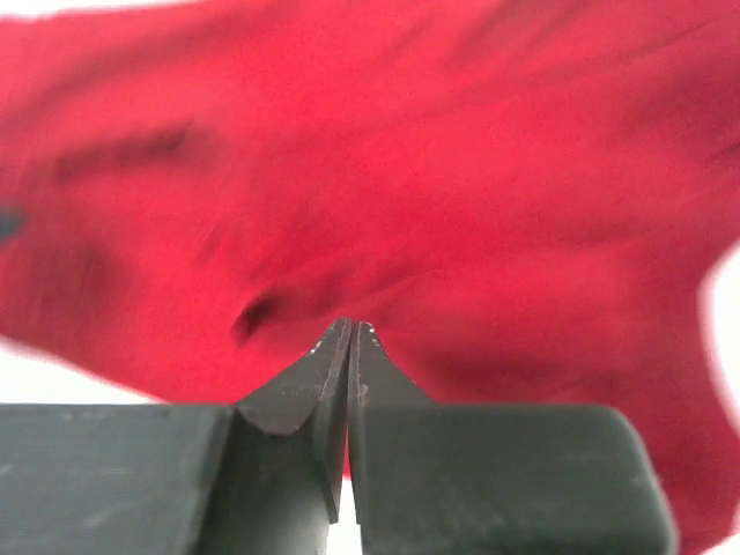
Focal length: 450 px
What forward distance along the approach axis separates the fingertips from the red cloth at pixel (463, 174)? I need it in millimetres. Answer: 76 mm
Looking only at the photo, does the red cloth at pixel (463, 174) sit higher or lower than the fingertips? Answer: Higher
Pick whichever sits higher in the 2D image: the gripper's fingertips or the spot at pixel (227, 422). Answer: The gripper's fingertips
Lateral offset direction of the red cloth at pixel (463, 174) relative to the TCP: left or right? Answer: Right
